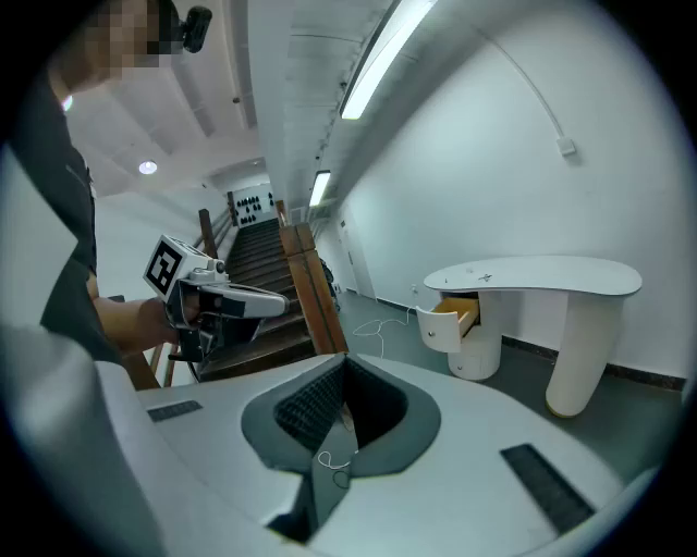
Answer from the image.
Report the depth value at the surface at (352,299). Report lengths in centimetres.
399.1

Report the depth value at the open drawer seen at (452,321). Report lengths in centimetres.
65.9

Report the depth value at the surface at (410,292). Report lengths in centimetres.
221.6

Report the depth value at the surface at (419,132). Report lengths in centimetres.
113.8

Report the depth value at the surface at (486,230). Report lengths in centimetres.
100.0

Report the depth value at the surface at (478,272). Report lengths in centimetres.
83.0

